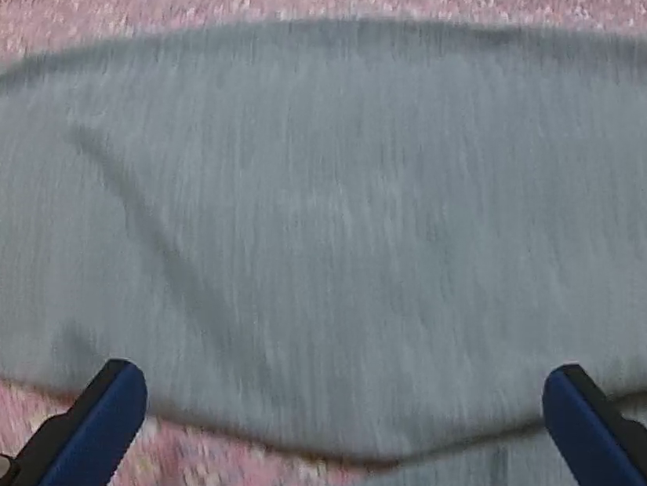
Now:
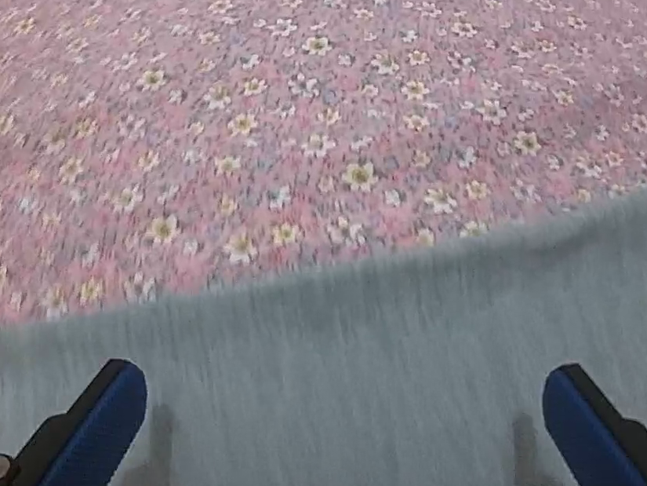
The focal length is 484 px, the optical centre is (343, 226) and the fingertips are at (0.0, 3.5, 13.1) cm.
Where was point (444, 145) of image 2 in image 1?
out of view
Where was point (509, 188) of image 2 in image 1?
[466, 15]
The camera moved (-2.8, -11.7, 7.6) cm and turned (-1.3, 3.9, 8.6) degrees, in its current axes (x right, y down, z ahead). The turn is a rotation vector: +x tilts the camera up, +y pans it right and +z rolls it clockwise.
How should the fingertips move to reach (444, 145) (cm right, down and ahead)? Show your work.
Match in image 1: out of view, so can't triangulate
Depth ≈ 17.5 cm
Right of the camera = (x − centre x) × depth ÷ focal length = (444 − 343) × 17.5 ÷ 484 = 3.7 cm
Down from the camera = (y − centre y) × depth ÷ focal length = (145 − 226) × 17.5 ÷ 484 = -2.9 cm
From the fingertips = (right, down, depth) − fingertips = (3.7, -2.9, 17.5) − (0.0, 3.5, 13.1) = (3.7, -6.4, 4.4) cm
Between the fingers? no
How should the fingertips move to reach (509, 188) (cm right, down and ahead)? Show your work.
Match in image 1: (466, 15)
Lens distortion: too large to triangulate
Depth ≈ 16.9 cm
Right of the camera ≈ 6.1 cm
Down from the camera ≈ -1.4 cm
From the fingertips = (right, down, depth) − fingertips = (6.1, -1.4, 16.9) − (0.0, 3.5, 13.1) = (6.1, -4.9, 3.8) cm
Between the fingers? no
